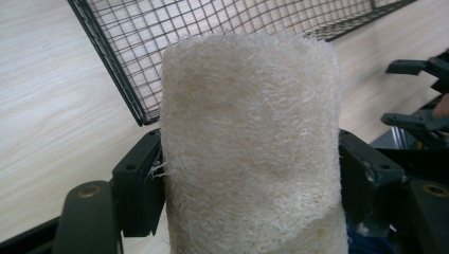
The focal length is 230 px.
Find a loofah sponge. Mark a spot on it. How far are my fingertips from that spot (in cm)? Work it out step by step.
Where the fingertips would meet: pixel (244, 142), depth ≈ 11.4 cm
Loofah sponge: pixel (250, 109), depth ≈ 6.2 cm
Forward = object depth - fingertip depth = 6.2 - 11.4 = -5.2 cm
Right of the fingertips ≈ -0.3 cm
Down from the fingertips ≈ -1.2 cm
Distance = sqrt(forward^2 + right^2 + down^2) = sqrt((-5.2)^2 + (-0.3)^2 + (-1.2)^2) = 5.3 cm
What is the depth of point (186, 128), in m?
0.068
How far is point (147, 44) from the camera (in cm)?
24.0
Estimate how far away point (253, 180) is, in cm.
6.5
